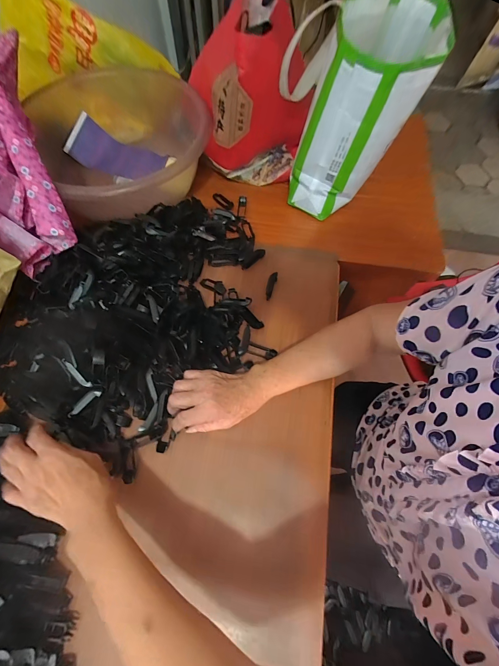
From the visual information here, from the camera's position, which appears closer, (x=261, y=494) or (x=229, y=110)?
(x=261, y=494)

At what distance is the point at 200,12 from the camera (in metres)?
1.391

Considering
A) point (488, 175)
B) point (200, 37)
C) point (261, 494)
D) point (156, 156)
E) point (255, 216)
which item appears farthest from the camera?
point (488, 175)

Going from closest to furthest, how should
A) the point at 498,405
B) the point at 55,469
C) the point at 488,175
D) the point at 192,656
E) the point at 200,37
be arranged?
the point at 192,656
the point at 498,405
the point at 55,469
the point at 200,37
the point at 488,175

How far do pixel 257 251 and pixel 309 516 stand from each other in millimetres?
456

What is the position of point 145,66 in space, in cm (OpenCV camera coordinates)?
(-22.8, -56.4, 65.8)

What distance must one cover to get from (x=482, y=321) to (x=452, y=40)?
46.6cm

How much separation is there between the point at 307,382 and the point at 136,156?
2.184ft

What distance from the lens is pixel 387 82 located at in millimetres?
433

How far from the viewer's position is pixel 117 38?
0.625m

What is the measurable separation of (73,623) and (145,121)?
0.945 meters

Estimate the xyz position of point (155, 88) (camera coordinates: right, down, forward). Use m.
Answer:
(-0.207, -0.522, 0.658)

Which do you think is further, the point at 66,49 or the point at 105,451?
the point at 66,49

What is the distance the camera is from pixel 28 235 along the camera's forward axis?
1.480ft

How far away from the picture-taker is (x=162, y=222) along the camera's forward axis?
20.81 inches

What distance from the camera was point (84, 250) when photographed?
44.2 cm

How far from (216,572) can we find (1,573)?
9.73 inches

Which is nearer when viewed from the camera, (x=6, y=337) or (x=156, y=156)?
(x=6, y=337)

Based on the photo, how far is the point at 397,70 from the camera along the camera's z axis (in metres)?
0.428

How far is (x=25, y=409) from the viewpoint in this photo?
0.400m

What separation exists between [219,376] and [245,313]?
127 millimetres

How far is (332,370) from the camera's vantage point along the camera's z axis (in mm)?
422

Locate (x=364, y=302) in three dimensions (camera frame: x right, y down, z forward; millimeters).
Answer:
(292, -68, 730)
